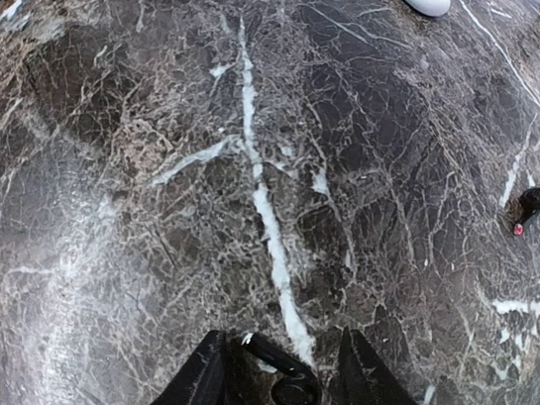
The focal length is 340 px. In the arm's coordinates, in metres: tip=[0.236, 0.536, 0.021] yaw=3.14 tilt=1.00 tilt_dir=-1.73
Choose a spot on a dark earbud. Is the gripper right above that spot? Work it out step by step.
Dark earbud: at (288, 386)
Where the gripper would land: (278, 346)
Error right in the picture ≈ 0.003 m
Error up in the picture ≈ -0.013 m
Picture right, in the arm's axes = (cos(yaw), sin(yaw)) = (cos(3.14), sin(3.14)) = (-1.000, 0.002)
Picture up, in the arm's axes = (-sin(yaw), cos(yaw)) = (-0.002, -1.000)
Move = error right · picture right + error up · picture up = 0.003 · (-1.000, 0.002) + (-0.013) · (-0.002, -1.000) = (-0.003, 0.013) m
New position = tip + move = (0.236, 0.536) + (-0.003, 0.013) = (0.233, 0.549) m
Distance to move = √((-0.003)² + 0.013²) = 0.013 m
Lined up (within 0.02 m)? 0.013 < 0.02, so yes
